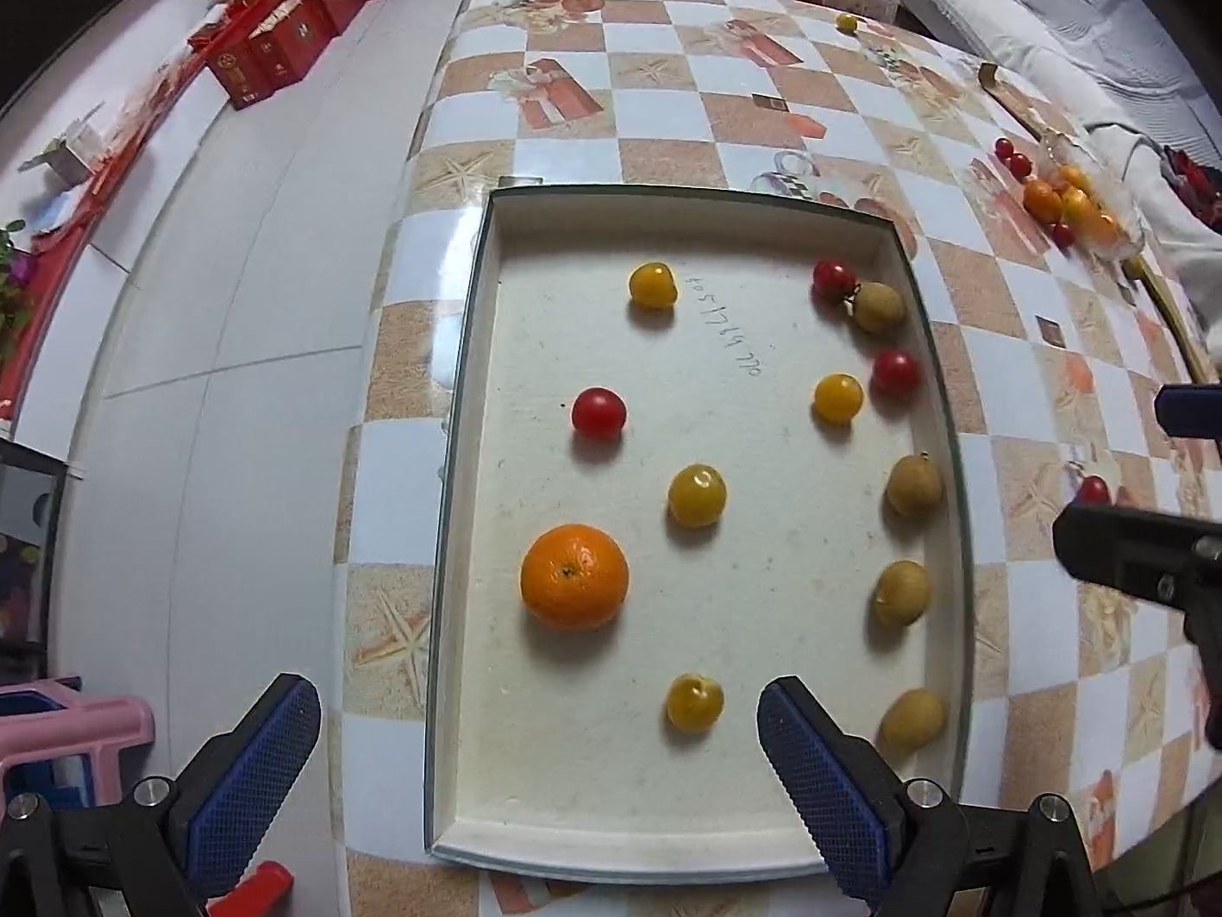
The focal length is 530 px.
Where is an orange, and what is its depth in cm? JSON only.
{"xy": [573, 577], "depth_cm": 17.9}
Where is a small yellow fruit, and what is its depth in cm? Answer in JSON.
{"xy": [694, 702], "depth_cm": 17.8}
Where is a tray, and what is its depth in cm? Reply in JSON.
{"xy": [460, 472], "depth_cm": 20.4}
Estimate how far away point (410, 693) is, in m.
0.210
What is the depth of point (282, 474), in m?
0.886
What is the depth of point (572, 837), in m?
0.188
